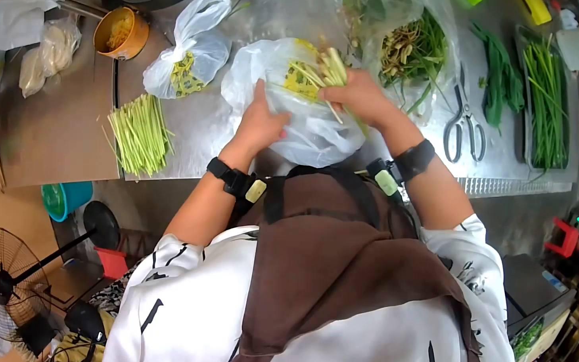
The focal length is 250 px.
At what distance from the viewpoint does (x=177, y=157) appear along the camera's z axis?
48.7cm

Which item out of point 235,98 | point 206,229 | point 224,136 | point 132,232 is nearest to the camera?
point 206,229

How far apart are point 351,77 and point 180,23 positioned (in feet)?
0.927

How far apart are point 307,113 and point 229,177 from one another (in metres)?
0.190

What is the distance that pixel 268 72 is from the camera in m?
0.426

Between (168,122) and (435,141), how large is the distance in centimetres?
56.8

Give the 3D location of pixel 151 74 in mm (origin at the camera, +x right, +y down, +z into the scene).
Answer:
(-254, -203, 373)

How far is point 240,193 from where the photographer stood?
1.198ft

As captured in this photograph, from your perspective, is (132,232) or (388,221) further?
(132,232)

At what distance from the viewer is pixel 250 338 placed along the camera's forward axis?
0.134m

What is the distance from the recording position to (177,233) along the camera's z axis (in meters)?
0.311

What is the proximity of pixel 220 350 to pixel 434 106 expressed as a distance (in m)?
0.523

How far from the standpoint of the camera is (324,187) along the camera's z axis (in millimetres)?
372

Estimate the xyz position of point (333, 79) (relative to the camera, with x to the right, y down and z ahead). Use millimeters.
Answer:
(68, -152, 340)

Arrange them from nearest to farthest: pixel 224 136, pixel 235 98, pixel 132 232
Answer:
pixel 235 98 → pixel 224 136 → pixel 132 232

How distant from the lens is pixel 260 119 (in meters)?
0.357

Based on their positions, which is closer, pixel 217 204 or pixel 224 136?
pixel 217 204

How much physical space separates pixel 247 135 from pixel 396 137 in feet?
0.694

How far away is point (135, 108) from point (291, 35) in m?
0.360

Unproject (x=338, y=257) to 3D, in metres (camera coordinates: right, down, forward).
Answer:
(0.039, 0.060, 0.185)

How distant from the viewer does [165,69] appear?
1.221 feet

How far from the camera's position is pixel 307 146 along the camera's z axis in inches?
17.15
